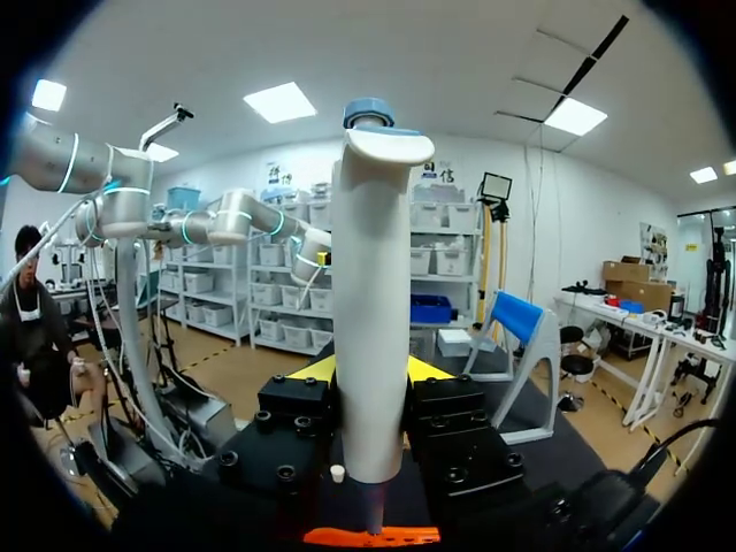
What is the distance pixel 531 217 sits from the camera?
7.820ft

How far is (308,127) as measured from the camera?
248.1 centimetres

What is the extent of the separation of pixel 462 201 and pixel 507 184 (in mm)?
788

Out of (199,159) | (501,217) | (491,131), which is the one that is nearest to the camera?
(501,217)

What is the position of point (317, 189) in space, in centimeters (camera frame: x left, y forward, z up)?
(53.8, 225.5, 77.4)

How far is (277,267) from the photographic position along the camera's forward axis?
2357 millimetres

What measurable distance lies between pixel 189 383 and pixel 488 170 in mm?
3264

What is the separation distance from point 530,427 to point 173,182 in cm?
548.9

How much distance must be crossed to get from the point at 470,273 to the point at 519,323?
2145mm

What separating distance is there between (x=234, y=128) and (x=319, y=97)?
1242 millimetres

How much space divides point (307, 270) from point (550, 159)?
331.3cm

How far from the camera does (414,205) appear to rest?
2.148m

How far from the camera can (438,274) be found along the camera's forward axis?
6.798 ft

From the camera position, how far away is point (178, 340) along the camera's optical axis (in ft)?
7.252

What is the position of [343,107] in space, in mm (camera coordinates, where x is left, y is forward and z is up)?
(305, 2097, 1655)

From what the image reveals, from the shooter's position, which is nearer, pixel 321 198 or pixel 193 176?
pixel 321 198

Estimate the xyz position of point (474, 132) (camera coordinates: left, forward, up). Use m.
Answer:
(-1.208, 2.385, 1.610)

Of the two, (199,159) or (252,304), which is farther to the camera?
(199,159)

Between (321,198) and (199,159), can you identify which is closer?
(321,198)

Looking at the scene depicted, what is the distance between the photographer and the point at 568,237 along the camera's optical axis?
2307 millimetres

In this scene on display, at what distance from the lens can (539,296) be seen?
7.866ft

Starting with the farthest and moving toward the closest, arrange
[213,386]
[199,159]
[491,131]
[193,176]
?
[193,176]
[199,159]
[491,131]
[213,386]

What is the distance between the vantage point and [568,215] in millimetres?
2295
